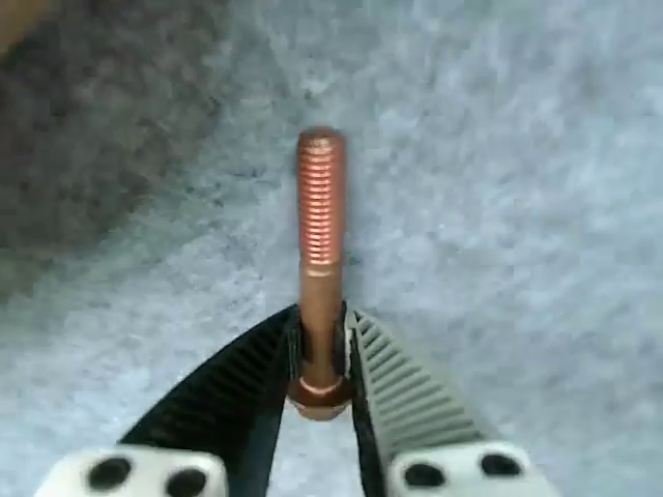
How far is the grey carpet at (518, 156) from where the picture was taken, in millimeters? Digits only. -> 88
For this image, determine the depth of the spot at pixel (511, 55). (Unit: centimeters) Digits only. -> 7.5
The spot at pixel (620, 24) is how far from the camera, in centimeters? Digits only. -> 7.2
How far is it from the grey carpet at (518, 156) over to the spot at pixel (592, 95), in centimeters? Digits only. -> 1.5
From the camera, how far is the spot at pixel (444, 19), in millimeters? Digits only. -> 71
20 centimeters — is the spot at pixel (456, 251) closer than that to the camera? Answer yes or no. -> yes
